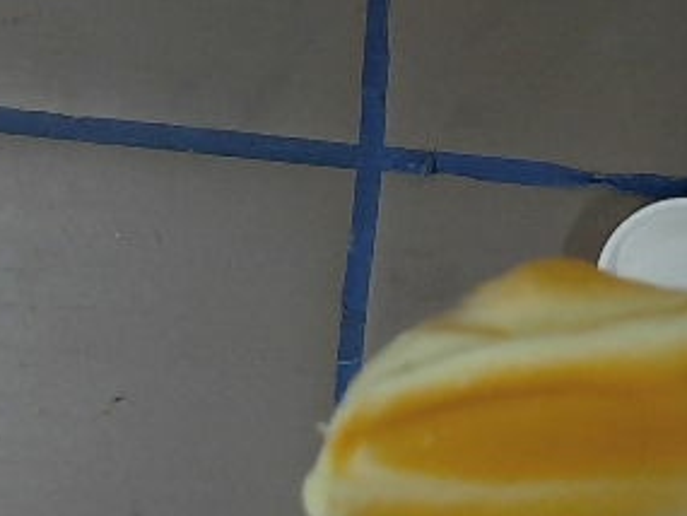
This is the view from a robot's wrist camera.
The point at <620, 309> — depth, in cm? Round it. Roughly 12 cm
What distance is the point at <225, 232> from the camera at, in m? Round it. Roughly 0.45 m
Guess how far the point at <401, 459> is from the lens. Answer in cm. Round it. Roughly 12 cm
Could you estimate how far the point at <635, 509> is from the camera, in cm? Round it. Roughly 12 cm
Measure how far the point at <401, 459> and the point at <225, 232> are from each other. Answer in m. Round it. Roughly 0.34 m
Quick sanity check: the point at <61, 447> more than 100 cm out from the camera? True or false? False
